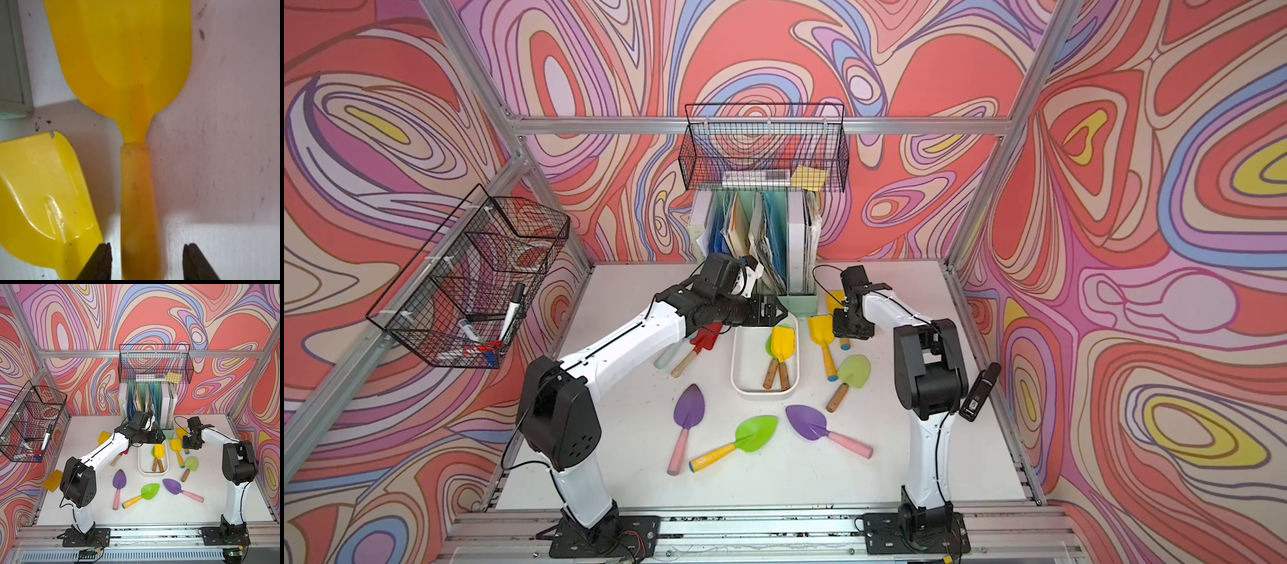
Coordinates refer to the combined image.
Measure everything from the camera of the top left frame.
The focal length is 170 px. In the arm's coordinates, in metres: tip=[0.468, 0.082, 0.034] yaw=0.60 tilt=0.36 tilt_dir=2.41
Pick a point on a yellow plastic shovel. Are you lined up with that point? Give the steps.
Yellow plastic shovel: pixel (136, 67)
Spot straight below the gripper: (155, 230)
Offset right in the image ~ -0.011 m
Offset up in the image ~ 0.094 m
Image right, in the arm's axes = (cos(yaw), sin(yaw)) = (cos(0.60), sin(0.60)) = (0.825, 0.565)
Image up, in the arm's axes = (-sin(yaw), cos(yaw)) = (-0.565, 0.825)
Move = offset right * image right + offset up * image up = -0.011 * (0.825, 0.565) + 0.094 * (-0.565, 0.825) = (-0.062, 0.071) m
New position = tip + move = (0.468, 0.082) + (-0.062, 0.071) = (0.406, 0.153) m
Length of the move = sqrt((-0.062)**2 + 0.071**2) = 0.094 m
Lined up (within 0.02 m)? 0.094 >= 0.02, so no
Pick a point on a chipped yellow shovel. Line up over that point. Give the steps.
Chipped yellow shovel: pixel (28, 194)
Spot straight below the gripper: (155, 230)
Offset right in the image ~ -0.083 m
Offset up in the image ~ 0.023 m
Image right, in the arm's axes = (cos(yaw), sin(yaw)) = (cos(0.60), sin(0.60)) = (0.825, 0.565)
Image up, in the arm's axes = (-sin(yaw), cos(yaw)) = (-0.565, 0.825)
Move = offset right * image right + offset up * image up = -0.083 * (0.825, 0.565) + 0.023 * (-0.565, 0.825) = (-0.081, -0.028) m
New position = tip + move = (0.468, 0.082) + (-0.081, -0.028) = (0.387, 0.054) m
Length of the move = sqrt((-0.081)**2 + (-0.028)**2) = 0.086 m
Lined up already (within 0.02 m)? 0.086 >= 0.02, so no
